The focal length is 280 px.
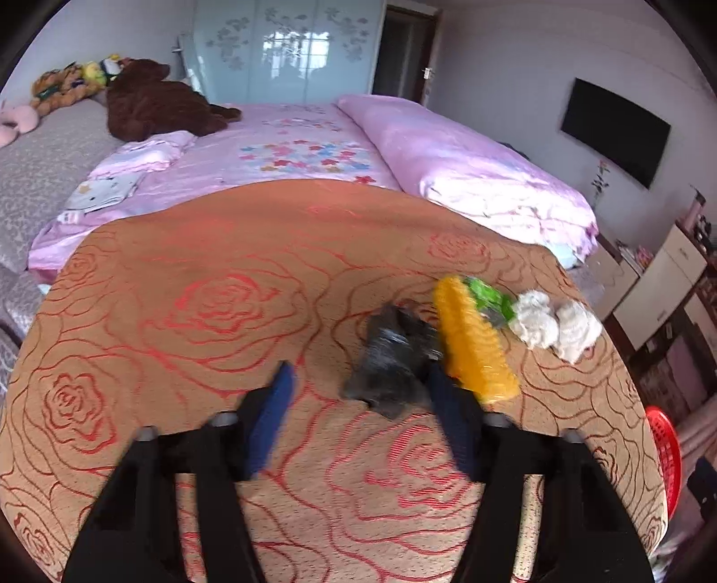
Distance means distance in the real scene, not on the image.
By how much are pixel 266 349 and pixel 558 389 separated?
0.705 feet

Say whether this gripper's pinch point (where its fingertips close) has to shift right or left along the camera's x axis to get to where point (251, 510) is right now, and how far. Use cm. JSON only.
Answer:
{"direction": "left", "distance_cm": 5.0}

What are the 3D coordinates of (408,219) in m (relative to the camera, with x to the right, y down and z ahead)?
(0.059, -0.093, 0.312)

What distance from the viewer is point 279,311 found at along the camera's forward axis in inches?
7.05

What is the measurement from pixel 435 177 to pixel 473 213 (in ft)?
0.411

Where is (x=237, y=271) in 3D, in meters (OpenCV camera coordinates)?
(-0.092, -0.021, 0.197)

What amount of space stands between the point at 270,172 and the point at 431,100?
3.817 meters

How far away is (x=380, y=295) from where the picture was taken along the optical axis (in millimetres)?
205

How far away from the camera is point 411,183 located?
0.597 m

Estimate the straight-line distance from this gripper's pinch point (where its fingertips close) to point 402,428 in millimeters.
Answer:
44

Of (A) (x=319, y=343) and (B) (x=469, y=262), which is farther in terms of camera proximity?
(B) (x=469, y=262)

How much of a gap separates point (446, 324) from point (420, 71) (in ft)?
12.933

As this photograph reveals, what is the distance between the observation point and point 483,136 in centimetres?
112.0

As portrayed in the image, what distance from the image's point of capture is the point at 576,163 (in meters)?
1.433

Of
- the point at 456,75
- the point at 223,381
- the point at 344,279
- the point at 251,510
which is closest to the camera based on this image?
the point at 251,510

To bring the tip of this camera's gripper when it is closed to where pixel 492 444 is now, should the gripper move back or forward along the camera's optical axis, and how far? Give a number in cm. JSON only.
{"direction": "back", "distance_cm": 6.2}

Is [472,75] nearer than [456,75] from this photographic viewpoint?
Yes

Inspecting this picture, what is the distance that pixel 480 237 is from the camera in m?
0.309

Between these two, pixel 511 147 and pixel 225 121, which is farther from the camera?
pixel 511 147

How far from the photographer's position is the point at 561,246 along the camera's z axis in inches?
29.13

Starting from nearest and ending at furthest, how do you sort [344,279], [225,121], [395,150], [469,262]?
[344,279]
[469,262]
[395,150]
[225,121]

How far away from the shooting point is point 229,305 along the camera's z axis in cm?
17.4

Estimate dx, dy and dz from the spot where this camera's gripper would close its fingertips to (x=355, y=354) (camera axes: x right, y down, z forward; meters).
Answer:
(-0.001, -0.001, 0.036)

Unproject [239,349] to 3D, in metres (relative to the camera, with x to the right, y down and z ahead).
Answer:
(-0.071, 0.030, 0.154)

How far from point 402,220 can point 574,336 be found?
0.217 metres

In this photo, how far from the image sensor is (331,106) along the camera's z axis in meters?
1.720

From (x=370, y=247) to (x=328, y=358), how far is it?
0.389 ft
